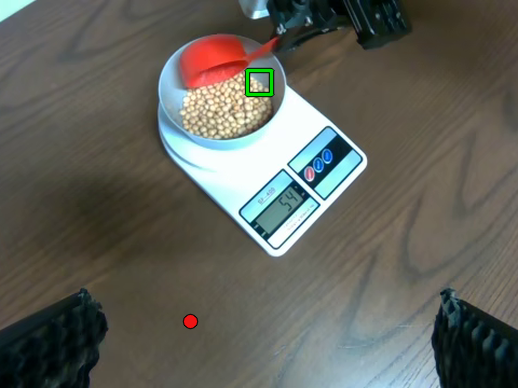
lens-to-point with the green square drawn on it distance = 372 millimeters
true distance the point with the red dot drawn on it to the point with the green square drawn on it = 253 millimeters
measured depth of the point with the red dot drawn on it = 341 millimeters
